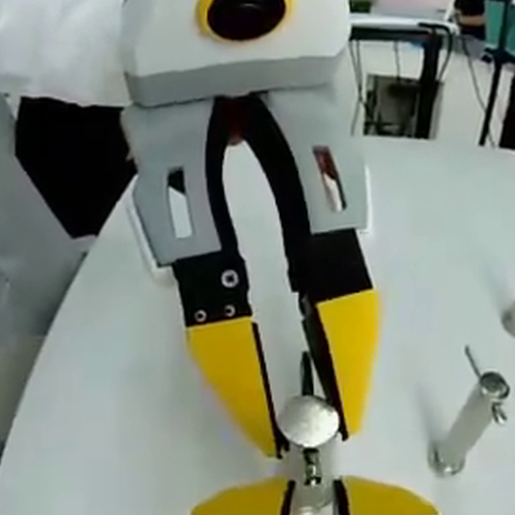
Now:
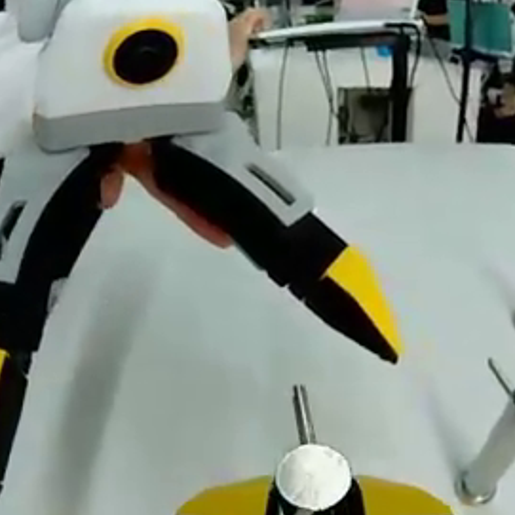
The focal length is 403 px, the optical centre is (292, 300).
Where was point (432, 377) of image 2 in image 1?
[420, 359]
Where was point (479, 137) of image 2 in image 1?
[502, 141]
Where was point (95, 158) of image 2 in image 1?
moved
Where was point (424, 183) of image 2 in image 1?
[439, 182]
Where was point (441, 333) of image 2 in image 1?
[434, 322]
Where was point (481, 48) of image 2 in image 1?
[514, 52]
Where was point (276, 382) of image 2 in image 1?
[283, 348]
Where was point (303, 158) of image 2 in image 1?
hidden
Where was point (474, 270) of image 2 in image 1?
[472, 269]
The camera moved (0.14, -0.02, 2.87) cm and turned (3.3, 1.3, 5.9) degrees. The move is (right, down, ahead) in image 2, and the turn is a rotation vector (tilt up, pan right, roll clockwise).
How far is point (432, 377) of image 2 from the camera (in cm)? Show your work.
Same point in image 1: (420, 359)
Lens distortion: too large to triangulate
Estimated depth ≈ 19.8 cm
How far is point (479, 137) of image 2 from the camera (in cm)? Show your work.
Same point in image 1: (502, 141)
Lens distortion: too large to triangulate
Estimated depth ≈ 195.2 cm
